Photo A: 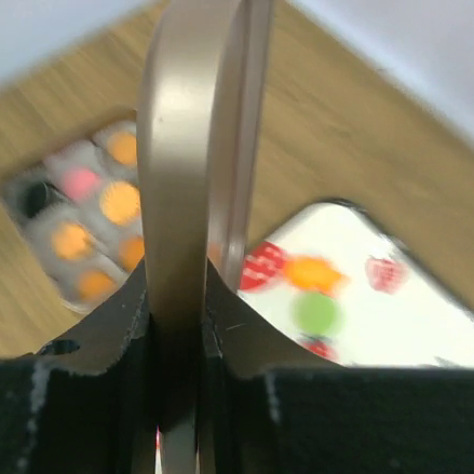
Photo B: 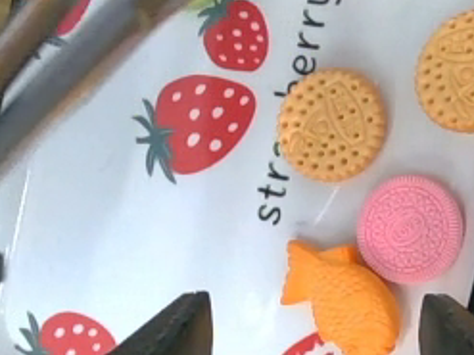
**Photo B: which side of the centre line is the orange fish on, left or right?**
right

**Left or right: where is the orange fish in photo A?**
right

